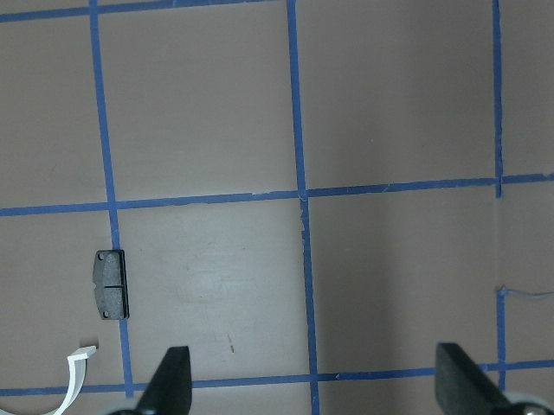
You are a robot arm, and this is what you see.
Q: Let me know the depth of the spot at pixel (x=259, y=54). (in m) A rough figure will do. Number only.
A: 0.49
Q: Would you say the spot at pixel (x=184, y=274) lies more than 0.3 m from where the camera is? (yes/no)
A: Yes.
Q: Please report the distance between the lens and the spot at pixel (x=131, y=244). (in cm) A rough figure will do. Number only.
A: 52
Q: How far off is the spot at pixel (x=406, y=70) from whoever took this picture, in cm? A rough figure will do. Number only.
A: 49
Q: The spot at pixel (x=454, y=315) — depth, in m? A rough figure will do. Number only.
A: 0.52
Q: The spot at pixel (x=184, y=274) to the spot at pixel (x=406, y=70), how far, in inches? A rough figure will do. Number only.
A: 15
